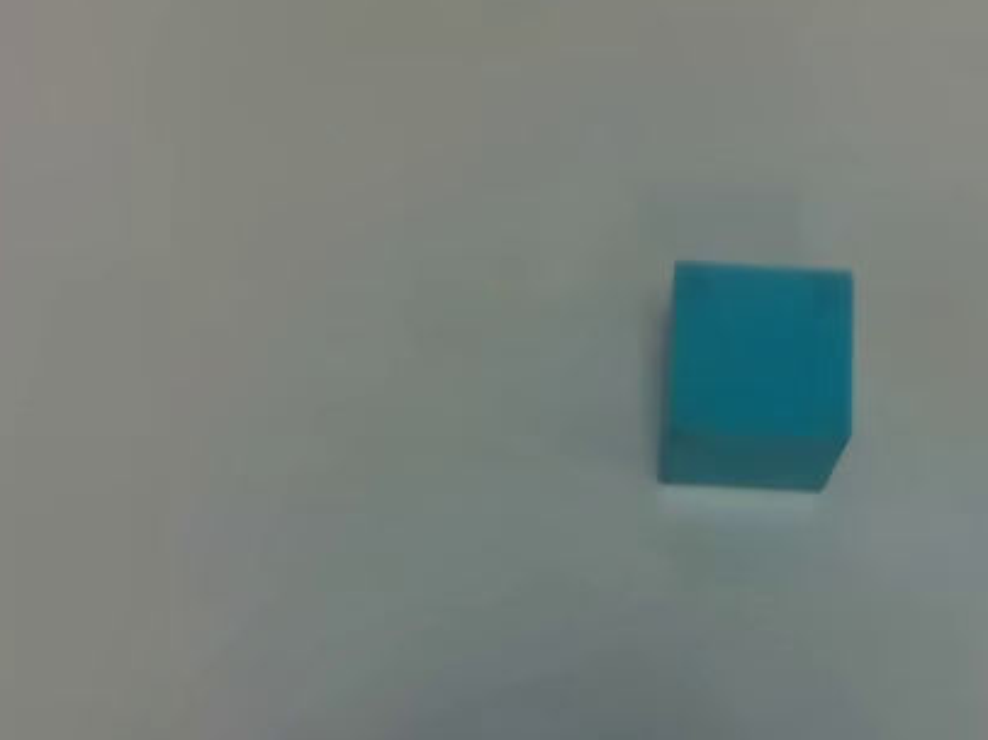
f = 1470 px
<question>More than 20 mm wide: is that true of the blue cube? (yes/no)</question>
<answer>Yes.</answer>
<question>camera to the blue cube distance pls
Report lengths in mm.</question>
<answer>~312 mm.</answer>
